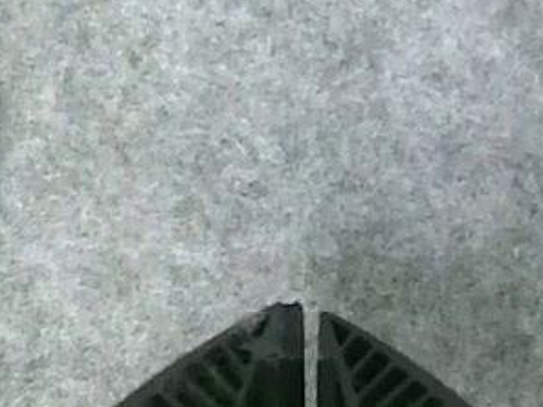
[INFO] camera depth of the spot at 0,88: 15 cm
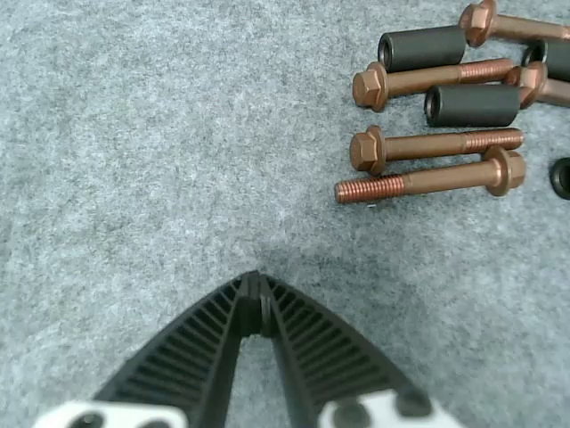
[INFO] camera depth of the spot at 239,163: 17 cm
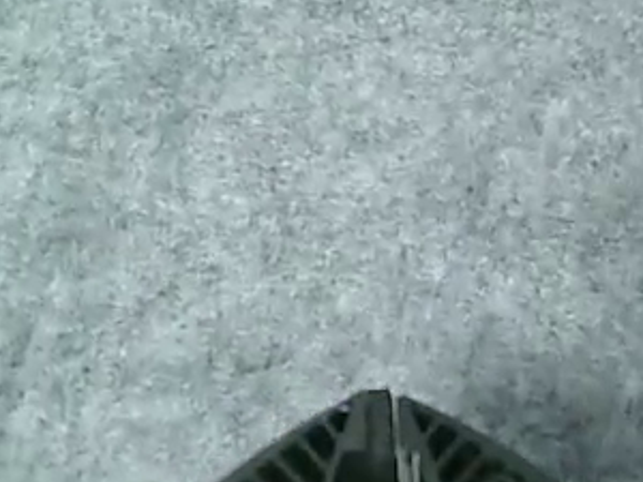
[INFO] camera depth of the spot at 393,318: 18 cm
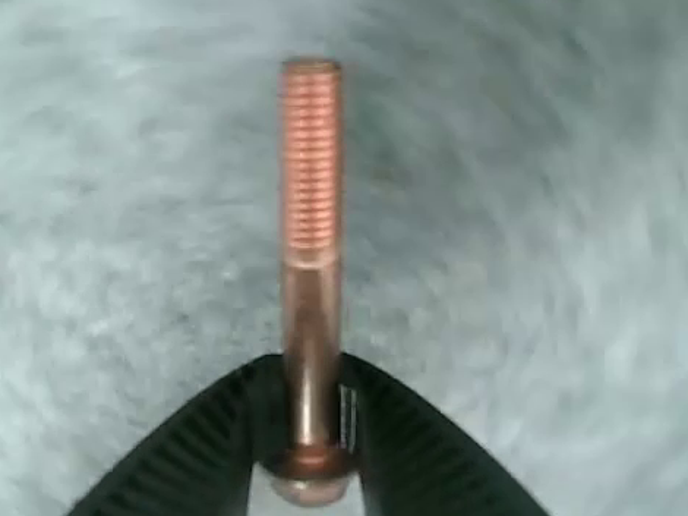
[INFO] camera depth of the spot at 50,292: 16 cm
